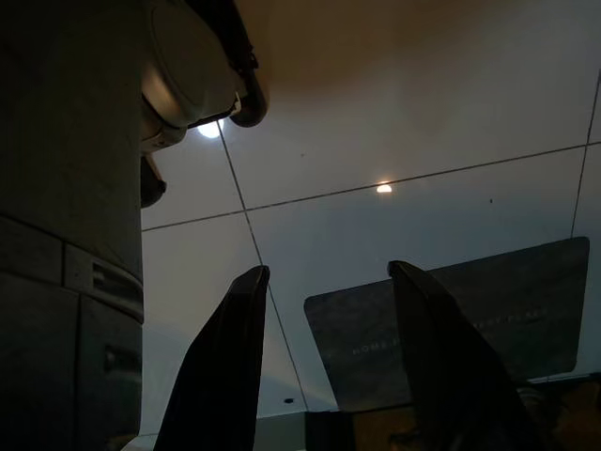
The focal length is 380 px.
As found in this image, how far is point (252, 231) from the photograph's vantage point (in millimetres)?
658

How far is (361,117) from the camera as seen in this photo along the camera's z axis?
22.17 inches

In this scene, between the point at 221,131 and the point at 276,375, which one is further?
the point at 276,375

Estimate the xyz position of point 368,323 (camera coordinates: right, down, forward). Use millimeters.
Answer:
(133, 203, 744)

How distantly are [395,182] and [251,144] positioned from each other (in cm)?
23.7

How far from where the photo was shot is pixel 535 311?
723 millimetres

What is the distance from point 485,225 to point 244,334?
25.72 inches

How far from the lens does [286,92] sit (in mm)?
548

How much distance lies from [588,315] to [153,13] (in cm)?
86.6

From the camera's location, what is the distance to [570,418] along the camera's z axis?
31.61 inches

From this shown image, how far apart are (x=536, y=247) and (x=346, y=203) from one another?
0.348 meters

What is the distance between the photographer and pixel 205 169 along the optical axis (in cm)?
60.7

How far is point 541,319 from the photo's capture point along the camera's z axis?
731mm

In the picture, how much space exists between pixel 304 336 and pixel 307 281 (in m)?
0.139

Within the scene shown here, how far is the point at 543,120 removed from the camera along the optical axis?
1.857ft

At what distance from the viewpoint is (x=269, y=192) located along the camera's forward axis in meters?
0.619

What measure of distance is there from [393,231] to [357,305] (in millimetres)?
170

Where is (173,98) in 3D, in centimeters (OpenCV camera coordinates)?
(-7.7, -7.4, 23.0)

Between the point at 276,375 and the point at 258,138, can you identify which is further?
the point at 276,375

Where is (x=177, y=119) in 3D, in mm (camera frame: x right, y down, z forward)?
(-78, -64, 240)
